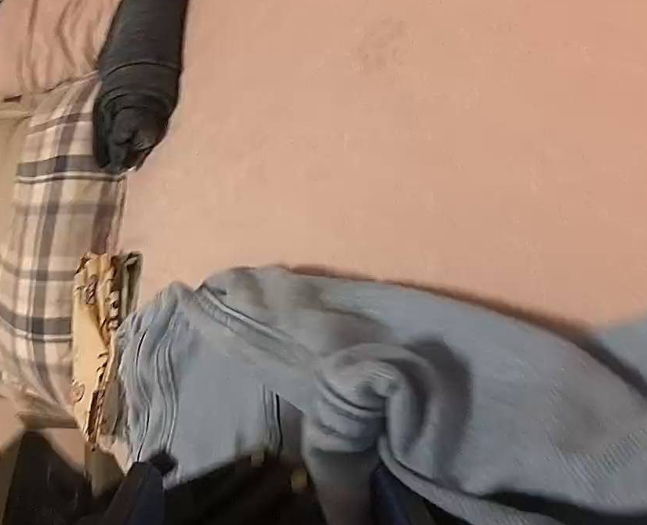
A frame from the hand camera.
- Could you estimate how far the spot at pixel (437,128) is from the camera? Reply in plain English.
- Around 0.157 meters.
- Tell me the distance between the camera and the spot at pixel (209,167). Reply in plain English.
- 0.353 meters or so.
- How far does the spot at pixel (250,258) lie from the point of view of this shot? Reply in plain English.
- It's about 0.277 meters away.
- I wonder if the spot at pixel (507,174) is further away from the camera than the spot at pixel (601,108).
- yes
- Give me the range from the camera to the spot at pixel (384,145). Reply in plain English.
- About 0.181 meters.
